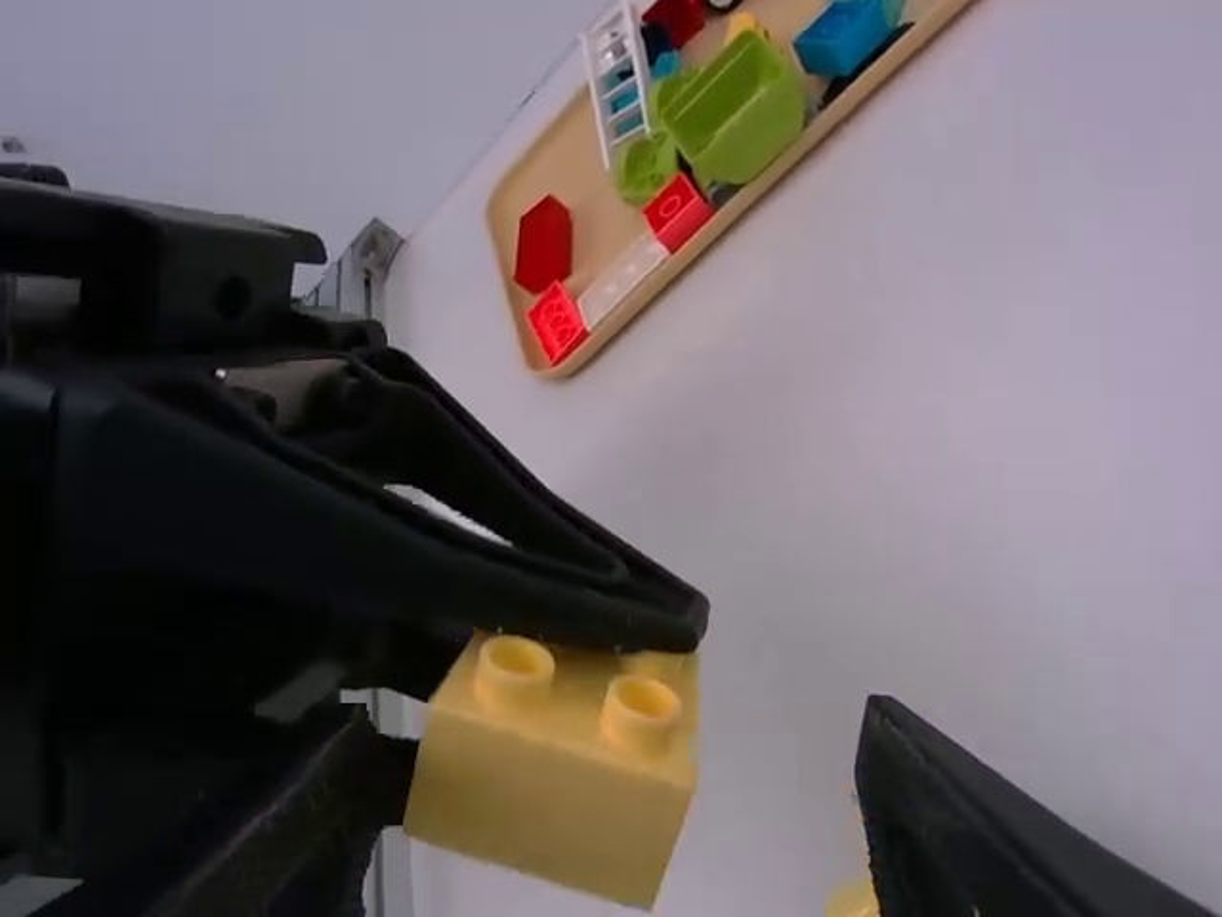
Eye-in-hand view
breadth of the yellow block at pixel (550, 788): 3.1cm
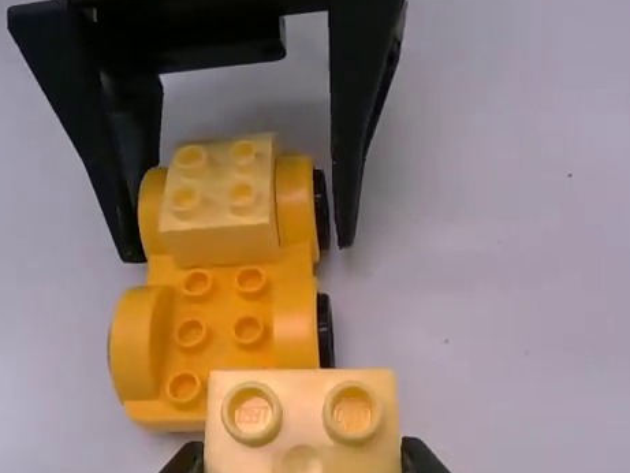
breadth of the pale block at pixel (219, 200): 3.1cm
